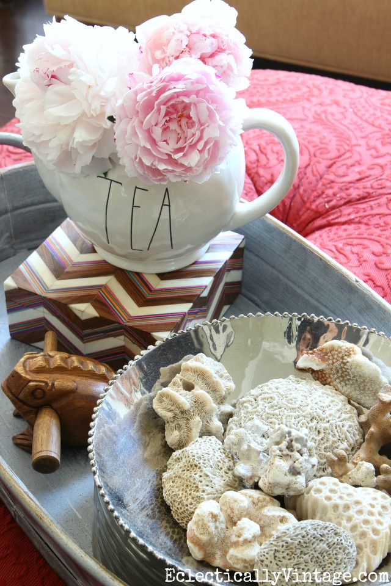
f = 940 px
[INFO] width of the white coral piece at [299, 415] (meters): 0.086
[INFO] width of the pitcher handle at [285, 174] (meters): 0.057
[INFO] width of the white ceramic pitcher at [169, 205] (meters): 0.207
